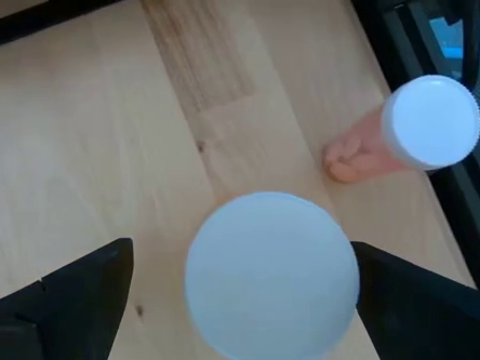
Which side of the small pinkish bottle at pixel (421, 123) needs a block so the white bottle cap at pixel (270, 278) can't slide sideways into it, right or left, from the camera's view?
Left.
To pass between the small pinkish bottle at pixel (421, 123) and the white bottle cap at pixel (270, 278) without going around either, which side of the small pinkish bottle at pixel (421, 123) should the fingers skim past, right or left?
Left.
